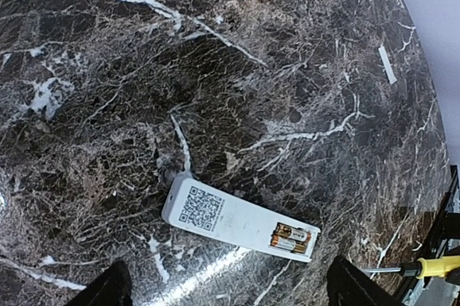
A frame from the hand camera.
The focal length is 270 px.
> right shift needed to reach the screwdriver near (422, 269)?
Yes
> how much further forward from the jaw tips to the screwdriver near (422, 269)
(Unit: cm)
~4.5 centimeters
